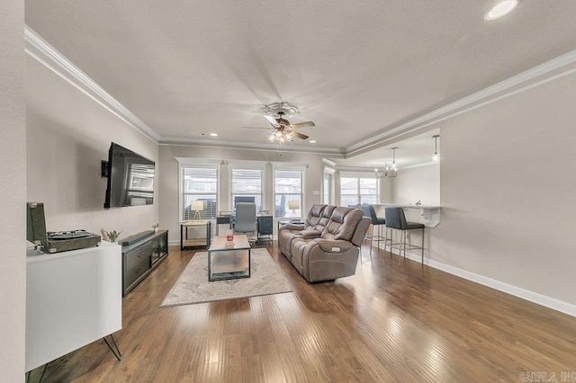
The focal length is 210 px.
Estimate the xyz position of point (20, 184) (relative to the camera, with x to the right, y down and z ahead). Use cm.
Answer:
(-130, -3, 101)

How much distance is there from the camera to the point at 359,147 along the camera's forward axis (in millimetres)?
5910

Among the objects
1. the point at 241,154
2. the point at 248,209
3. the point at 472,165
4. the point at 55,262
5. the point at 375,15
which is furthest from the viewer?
the point at 241,154

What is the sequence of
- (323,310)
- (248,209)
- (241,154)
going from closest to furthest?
(323,310) → (248,209) → (241,154)

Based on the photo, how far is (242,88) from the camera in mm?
2859

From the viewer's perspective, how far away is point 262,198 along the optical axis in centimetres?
600

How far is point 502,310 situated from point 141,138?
6.23 m

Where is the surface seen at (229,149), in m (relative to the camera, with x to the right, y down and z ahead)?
(-1.60, -1.14, 5.69)

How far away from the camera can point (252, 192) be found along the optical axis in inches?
234

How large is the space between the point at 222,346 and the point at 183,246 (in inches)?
146

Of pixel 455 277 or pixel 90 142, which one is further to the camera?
pixel 455 277

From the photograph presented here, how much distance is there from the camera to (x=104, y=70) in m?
2.46

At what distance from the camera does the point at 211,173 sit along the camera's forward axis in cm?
568

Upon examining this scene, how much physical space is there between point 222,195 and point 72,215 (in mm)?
3368

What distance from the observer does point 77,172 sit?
251 cm

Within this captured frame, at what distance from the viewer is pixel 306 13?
170 centimetres

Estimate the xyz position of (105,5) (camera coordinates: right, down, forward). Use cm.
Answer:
(-141, -144, 162)

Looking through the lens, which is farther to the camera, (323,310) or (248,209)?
(248,209)

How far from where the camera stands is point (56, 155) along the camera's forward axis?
2.21 metres

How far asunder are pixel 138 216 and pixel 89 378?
10.2 ft

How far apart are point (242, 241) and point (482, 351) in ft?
10.1

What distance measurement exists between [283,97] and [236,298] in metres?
2.84

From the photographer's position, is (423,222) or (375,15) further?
(423,222)
